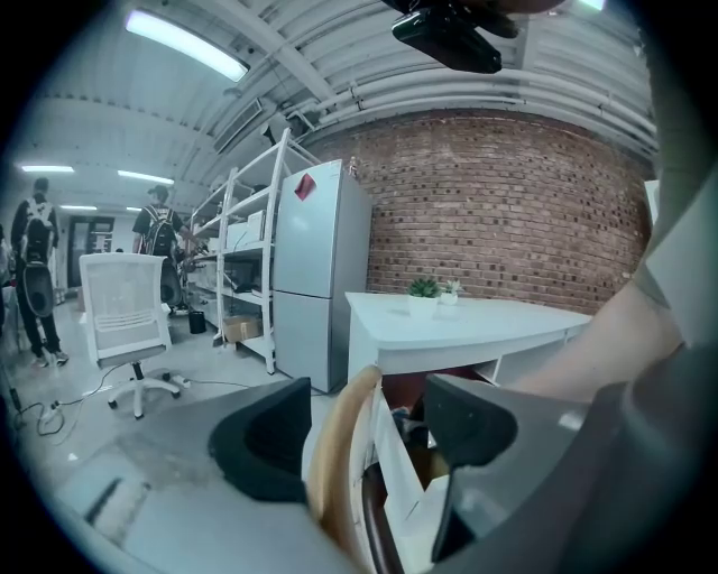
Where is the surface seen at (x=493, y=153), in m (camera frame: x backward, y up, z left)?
(-0.905, 1.061, -1.009)

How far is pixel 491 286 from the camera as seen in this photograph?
1024 mm

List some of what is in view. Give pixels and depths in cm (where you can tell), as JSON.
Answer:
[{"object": "tan curved strip", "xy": [336, 448]}, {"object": "tall grey cabinet", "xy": [319, 269], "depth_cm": 91.9}, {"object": "white office chair", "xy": [122, 326]}, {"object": "white desk", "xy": [472, 331], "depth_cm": 25.9}]

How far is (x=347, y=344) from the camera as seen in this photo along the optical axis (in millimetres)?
1116

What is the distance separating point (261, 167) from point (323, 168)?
89.9cm

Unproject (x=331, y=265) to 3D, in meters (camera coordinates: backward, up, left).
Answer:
(-0.894, 0.129, 0.169)

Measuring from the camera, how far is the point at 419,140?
113.8 centimetres

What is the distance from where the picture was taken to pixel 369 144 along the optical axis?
132.6 cm

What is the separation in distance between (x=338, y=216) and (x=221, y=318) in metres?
1.50

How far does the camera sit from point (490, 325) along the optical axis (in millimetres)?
298

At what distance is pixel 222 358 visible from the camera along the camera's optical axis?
3.833 ft

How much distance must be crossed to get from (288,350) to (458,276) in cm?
129.5

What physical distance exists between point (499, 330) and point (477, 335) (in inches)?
3.30

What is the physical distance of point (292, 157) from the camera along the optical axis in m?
1.16

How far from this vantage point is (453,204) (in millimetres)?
1093

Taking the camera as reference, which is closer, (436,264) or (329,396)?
(329,396)

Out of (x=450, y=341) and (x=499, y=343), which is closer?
(x=450, y=341)

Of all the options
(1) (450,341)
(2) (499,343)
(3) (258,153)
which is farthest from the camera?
(3) (258,153)
